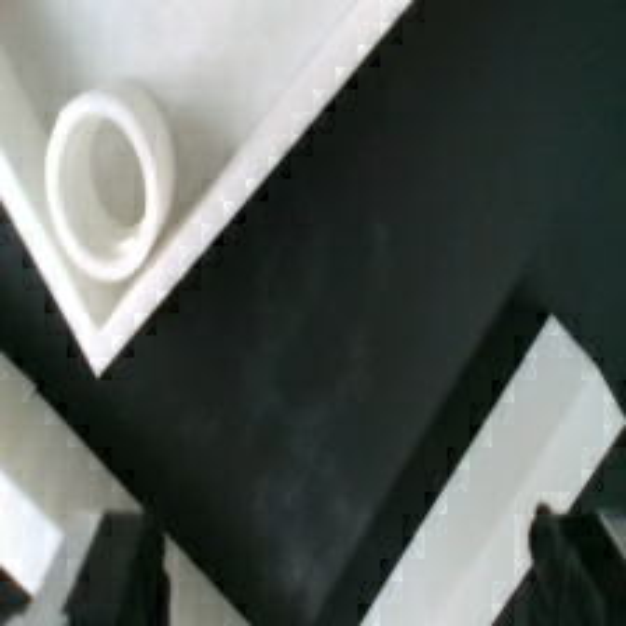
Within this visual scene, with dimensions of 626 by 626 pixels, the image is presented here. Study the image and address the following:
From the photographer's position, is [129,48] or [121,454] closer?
[129,48]

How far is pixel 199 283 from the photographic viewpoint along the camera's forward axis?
0.558 ft

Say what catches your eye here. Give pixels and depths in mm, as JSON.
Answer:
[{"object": "square panel", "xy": [252, 113], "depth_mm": 157}]

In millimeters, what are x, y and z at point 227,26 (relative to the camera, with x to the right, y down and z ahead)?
(-31, -54, 151)

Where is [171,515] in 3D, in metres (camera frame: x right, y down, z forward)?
(-0.062, 0.050, 0.189)

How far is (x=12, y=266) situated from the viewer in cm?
16.2

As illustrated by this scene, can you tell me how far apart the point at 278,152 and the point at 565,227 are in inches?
4.86

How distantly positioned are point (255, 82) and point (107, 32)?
5.0 cm

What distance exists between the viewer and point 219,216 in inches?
5.38

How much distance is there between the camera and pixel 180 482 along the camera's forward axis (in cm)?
18.6

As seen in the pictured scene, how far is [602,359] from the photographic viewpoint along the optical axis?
0.643ft

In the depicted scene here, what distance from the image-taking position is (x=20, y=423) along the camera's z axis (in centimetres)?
15.5

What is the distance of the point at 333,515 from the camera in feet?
0.648

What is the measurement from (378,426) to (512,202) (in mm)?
75

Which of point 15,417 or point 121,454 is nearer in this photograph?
point 15,417

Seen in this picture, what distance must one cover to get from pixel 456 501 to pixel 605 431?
0.058m

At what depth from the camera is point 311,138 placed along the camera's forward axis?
16.3 cm
